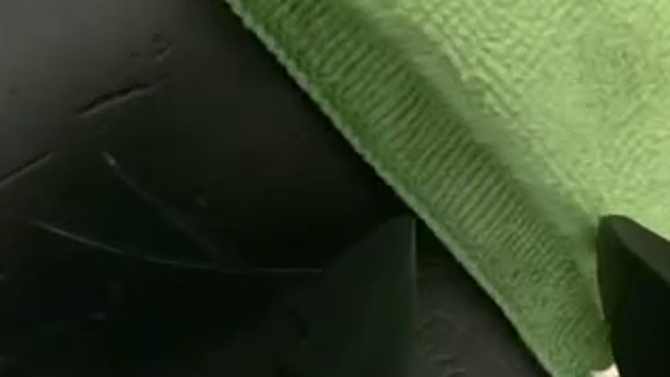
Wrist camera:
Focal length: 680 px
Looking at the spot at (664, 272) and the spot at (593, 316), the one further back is the spot at (593, 316).
